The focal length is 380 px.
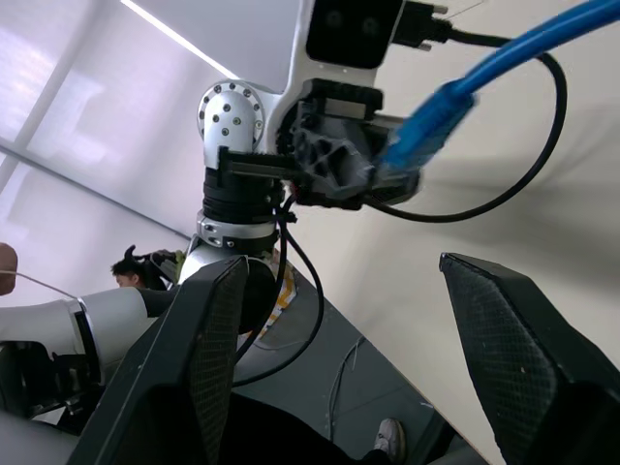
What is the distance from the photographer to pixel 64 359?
0.804 ft

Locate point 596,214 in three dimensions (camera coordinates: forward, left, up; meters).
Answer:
(0.221, -0.170, 0.010)

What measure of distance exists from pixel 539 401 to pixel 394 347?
25.5cm

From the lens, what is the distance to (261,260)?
29.7cm

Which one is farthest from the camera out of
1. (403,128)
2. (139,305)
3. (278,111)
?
(139,305)

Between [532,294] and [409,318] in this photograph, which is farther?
[409,318]

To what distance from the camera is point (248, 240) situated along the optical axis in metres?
0.286

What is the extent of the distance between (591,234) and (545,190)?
45 millimetres

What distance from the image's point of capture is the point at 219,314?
7.6 cm

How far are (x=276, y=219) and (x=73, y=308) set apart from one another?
157 millimetres

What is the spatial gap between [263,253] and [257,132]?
9.2 centimetres

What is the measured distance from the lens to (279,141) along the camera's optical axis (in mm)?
197

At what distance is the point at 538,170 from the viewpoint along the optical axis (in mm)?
255

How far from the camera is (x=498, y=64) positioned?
7.5 centimetres

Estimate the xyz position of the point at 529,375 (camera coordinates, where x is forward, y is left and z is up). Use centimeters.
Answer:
(6.3, -3.7, -2.4)

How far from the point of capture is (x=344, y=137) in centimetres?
13.0

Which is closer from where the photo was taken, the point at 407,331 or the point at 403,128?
the point at 403,128

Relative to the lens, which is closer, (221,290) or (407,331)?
(221,290)

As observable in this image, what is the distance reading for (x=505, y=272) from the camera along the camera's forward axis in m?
0.080

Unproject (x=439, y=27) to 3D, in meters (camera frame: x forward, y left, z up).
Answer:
(0.186, -0.066, 0.101)

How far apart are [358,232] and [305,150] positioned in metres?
0.268

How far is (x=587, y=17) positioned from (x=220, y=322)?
0.287ft

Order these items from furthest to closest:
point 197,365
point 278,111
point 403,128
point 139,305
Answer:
1. point 139,305
2. point 278,111
3. point 403,128
4. point 197,365
